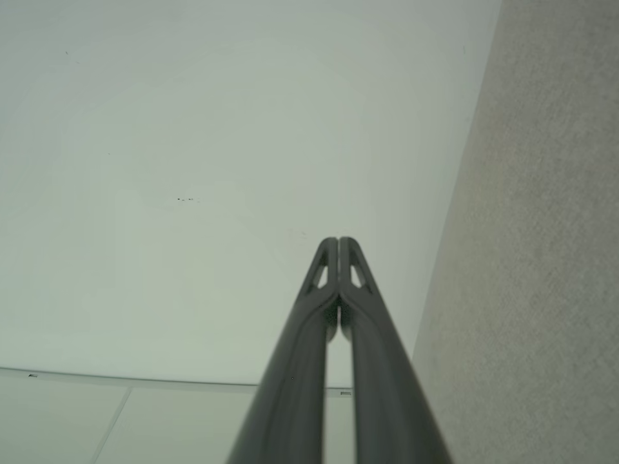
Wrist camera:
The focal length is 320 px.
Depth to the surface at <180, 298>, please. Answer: 789 mm
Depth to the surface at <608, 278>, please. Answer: 138 mm
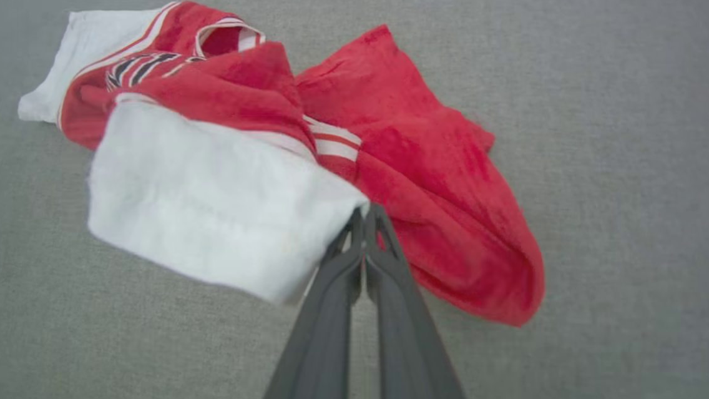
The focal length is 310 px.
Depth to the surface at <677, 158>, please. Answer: 174 mm
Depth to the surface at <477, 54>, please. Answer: 213 mm
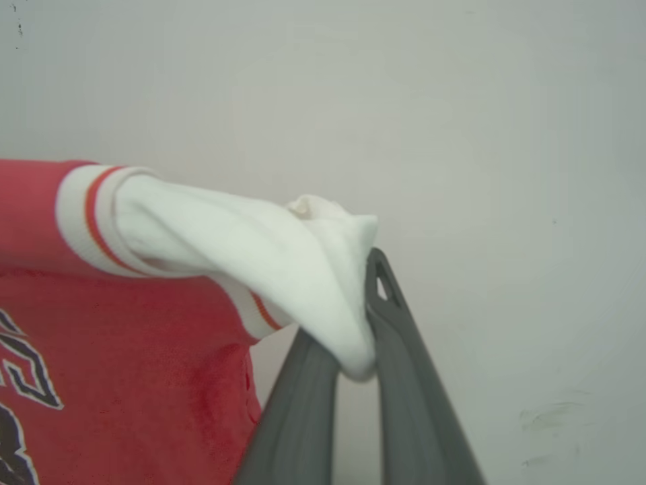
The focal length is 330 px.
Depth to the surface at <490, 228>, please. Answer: 341 mm
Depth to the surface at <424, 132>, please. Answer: 306 mm
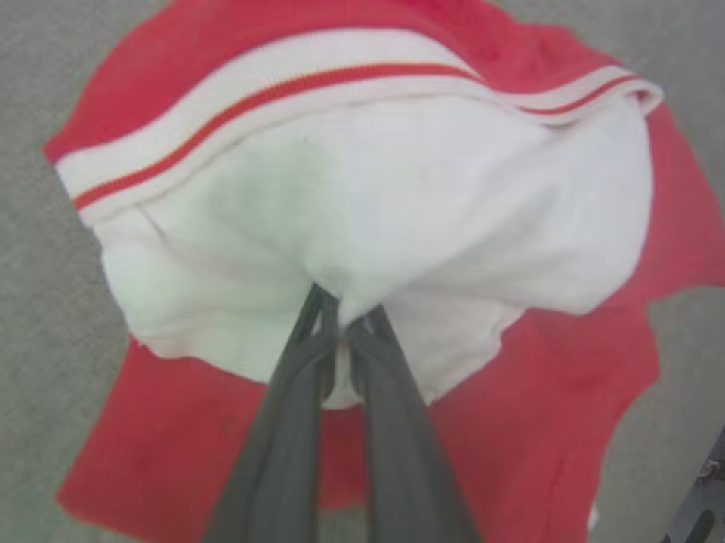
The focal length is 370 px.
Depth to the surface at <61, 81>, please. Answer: 121 mm
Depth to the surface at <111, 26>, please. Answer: 126 mm
